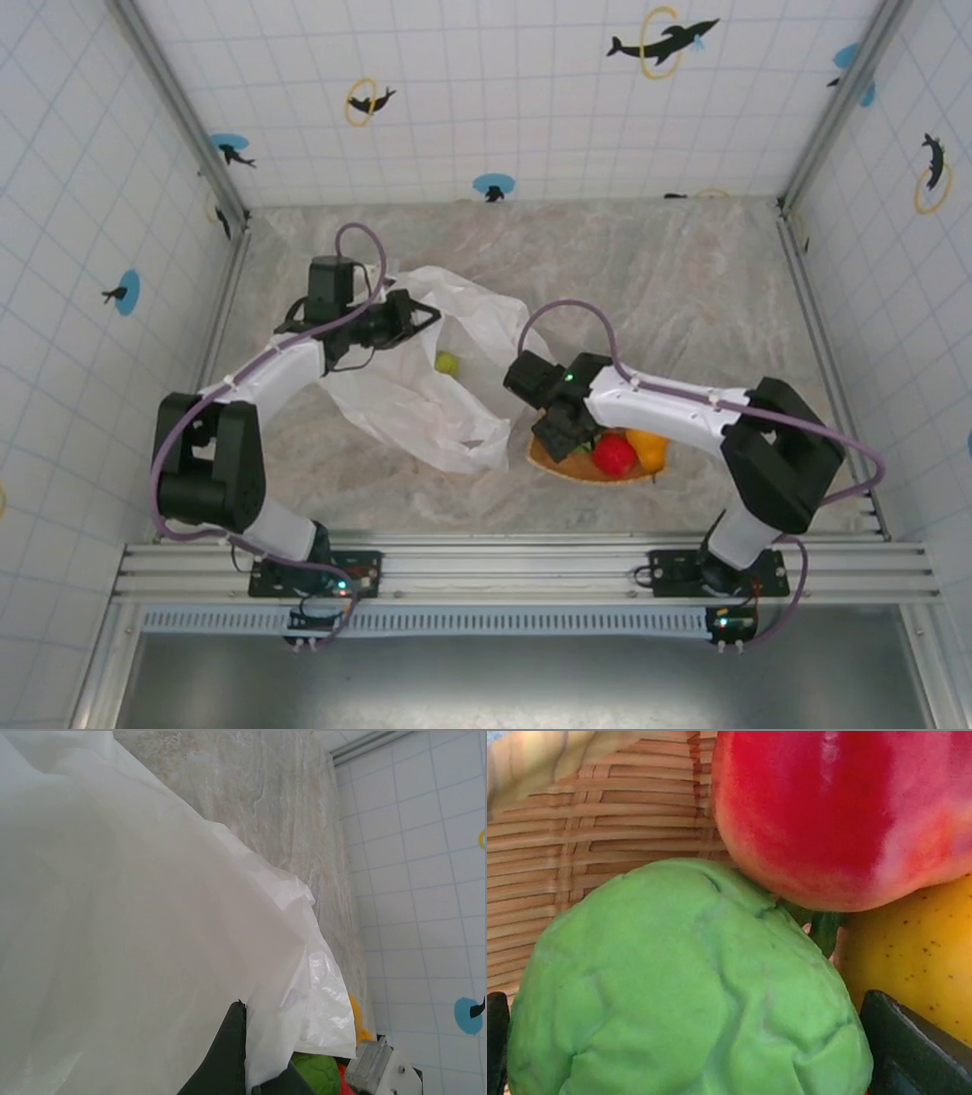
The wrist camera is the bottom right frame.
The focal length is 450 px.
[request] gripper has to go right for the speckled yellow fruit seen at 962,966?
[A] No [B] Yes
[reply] [B]
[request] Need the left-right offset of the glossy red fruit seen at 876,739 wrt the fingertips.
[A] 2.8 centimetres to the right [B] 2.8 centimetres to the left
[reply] [A]
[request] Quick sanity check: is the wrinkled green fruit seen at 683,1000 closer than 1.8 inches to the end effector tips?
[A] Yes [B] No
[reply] [A]
